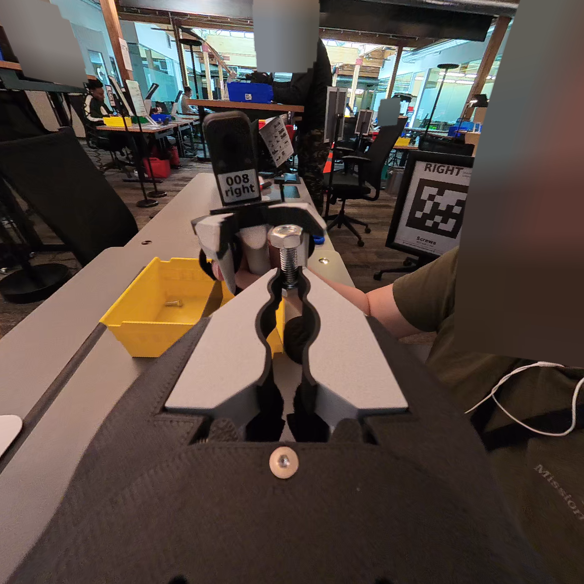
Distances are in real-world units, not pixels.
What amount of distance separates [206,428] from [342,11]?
7.05m

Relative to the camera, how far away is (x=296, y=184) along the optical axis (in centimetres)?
166.7

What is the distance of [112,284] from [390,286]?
26.26 inches

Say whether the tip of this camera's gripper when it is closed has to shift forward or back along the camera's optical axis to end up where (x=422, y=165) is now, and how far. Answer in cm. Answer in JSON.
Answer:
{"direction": "forward", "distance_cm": 54.4}

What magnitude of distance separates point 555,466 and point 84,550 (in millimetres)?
344

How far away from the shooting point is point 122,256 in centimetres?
74.3

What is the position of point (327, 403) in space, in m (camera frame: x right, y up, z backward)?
(0.010, -0.031, -0.069)

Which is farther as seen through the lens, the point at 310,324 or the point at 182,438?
the point at 310,324

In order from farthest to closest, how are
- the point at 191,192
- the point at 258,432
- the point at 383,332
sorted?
the point at 191,192, the point at 258,432, the point at 383,332

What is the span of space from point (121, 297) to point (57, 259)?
230.7 cm

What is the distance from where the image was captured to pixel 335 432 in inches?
2.29

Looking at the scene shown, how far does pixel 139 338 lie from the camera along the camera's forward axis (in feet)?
1.36

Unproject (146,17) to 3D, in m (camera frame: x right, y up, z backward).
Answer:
(-2.909, 5.469, -4.887)

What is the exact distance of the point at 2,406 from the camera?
373 mm

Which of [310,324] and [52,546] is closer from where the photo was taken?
[52,546]

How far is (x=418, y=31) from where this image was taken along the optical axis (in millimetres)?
4782

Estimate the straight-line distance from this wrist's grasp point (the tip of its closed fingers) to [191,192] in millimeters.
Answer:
1484

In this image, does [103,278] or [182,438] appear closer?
[182,438]

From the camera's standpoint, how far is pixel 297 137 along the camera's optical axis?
216.9 centimetres

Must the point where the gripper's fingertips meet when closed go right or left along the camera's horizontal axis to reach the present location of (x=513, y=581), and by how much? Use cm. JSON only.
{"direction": "right", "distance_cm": 3.4}

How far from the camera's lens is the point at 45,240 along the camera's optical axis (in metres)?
2.24

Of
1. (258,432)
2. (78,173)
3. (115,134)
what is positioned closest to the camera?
(258,432)

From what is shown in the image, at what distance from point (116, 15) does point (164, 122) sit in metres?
2.21

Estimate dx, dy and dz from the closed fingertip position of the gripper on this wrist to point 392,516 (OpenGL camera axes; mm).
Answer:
(18, -54, 110)

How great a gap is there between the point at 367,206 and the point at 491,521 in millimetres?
3842

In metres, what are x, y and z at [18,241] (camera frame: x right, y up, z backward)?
(-2.282, 0.425, -2.044)

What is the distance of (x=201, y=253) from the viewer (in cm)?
21.7
